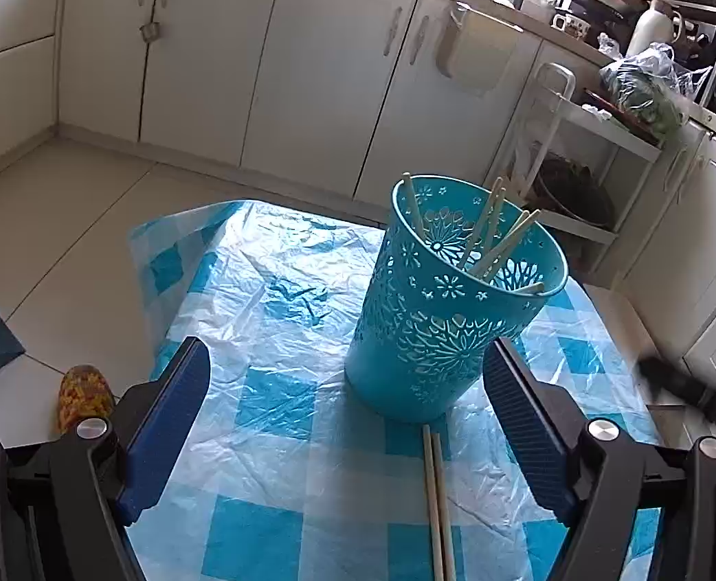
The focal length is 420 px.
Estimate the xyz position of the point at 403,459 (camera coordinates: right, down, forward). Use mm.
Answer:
(34, 127, 298)

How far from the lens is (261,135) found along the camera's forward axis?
118.0cm

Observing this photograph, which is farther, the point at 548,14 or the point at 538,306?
the point at 548,14

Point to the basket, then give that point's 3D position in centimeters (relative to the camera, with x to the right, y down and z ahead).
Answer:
(450, 308), at (5.2, 1.1, 23.7)

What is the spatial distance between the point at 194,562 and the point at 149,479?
0.175 metres

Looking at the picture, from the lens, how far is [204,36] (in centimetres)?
97.7

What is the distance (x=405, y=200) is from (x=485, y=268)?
8.3 centimetres

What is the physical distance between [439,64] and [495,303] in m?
0.956

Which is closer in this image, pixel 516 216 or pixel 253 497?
pixel 253 497

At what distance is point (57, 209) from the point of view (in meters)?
0.953

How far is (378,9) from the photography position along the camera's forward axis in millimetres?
929

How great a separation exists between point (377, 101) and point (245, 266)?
2.883 feet

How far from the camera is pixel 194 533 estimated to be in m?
0.208

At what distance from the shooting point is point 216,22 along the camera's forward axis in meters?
0.950

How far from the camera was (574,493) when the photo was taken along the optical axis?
0.068 meters

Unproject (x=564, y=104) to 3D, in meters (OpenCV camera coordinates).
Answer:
(0.485, -0.415, 0.826)

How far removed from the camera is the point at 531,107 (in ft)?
3.321

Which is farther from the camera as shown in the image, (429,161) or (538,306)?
(429,161)

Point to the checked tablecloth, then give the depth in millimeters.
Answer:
(278, 404), 302 millimeters
